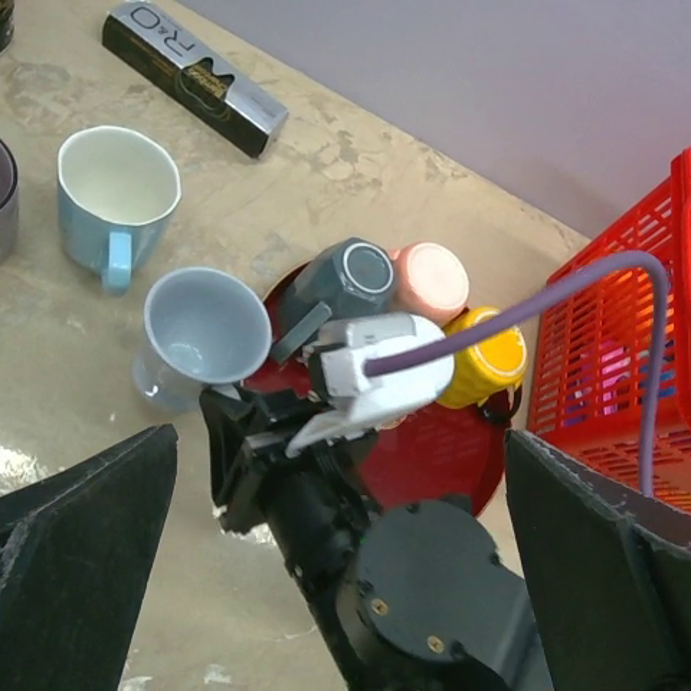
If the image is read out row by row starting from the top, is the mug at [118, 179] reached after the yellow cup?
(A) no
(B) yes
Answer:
(A)
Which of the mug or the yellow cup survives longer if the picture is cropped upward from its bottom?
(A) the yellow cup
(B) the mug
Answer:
(B)
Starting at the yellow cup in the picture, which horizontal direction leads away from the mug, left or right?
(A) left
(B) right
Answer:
(B)
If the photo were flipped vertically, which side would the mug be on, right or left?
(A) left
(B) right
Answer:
(A)
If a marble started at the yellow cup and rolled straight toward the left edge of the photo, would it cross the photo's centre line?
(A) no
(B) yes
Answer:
(B)
